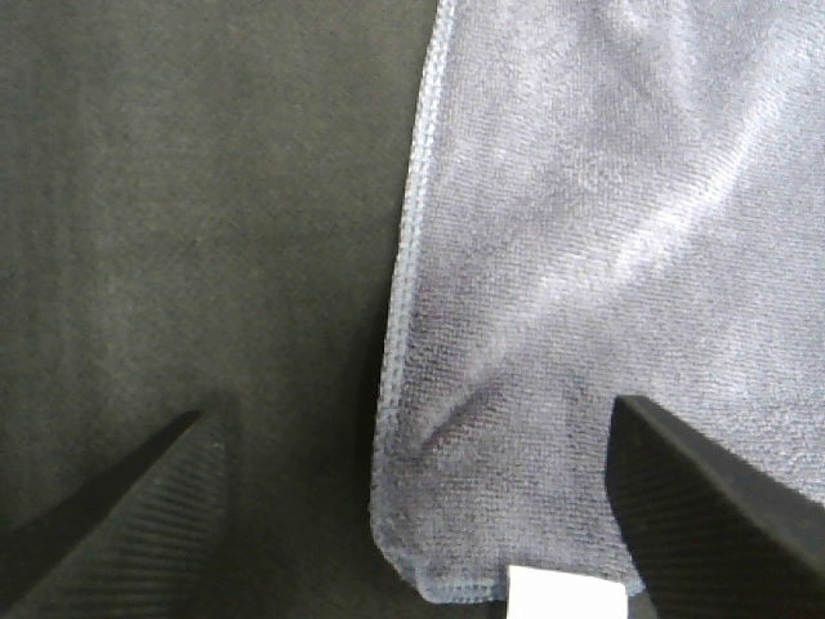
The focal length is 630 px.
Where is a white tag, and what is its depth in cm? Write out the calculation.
Pixel: (566, 592)
Endpoints: (507, 591), (627, 591)
Size in pixels = 627 - 507 = 120 px
Physical size ≈ 2.9 cm
Depth = focal length × physical size / size in pixels = 630 × 2.9 / 120 = 15.2 cm
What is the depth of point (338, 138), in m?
0.162
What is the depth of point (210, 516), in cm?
11.0
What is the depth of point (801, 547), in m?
0.069
